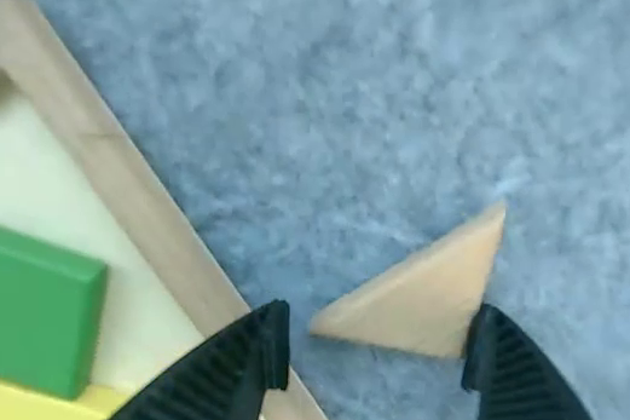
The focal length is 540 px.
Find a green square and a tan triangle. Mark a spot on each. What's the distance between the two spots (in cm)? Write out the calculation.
Green square: pixel (17, 306), depth ≈ 12.4 cm
Tan triangle: pixel (421, 288), depth ≈ 11.2 cm
Offset across the image ≈ 8.9 cm
Depth offset = 12.4 - 11.2 = 1.2 cm
Total distance = √(offset across the image² + depth offset²) = √(8.9² + 1.2²) = 9.0 cm
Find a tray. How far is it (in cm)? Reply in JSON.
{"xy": [92, 143], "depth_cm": 11.1}
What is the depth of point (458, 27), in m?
0.104
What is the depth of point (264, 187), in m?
0.118
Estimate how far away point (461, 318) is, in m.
0.114
